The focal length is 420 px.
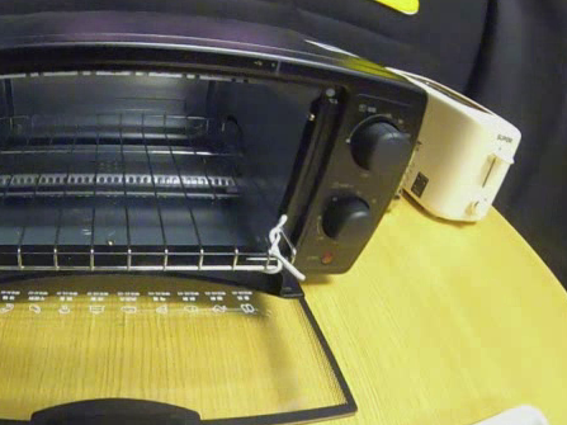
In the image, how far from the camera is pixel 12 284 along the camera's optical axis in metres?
0.22

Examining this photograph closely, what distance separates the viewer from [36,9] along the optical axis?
0.44 m

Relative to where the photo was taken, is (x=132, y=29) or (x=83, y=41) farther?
(x=132, y=29)

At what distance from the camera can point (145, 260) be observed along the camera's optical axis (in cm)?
24.3

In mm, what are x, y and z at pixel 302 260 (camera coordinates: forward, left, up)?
(312, -15, -40)

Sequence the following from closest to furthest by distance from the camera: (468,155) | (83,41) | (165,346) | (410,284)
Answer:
(83,41), (165,346), (410,284), (468,155)

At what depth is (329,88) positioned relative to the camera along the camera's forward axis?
235mm

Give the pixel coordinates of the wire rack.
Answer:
(104, 182)

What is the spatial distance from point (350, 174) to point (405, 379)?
171 mm

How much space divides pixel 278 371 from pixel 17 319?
180mm

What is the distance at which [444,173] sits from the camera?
1.627ft

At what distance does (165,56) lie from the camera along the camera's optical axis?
18.6cm

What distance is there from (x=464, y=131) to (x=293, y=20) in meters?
0.34

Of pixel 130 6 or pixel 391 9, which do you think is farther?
pixel 391 9

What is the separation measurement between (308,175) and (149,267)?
122mm

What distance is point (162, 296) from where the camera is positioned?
0.28m

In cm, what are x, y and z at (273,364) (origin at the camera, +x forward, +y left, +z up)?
(25.6, 0.2, -11.1)

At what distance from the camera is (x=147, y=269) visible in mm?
243
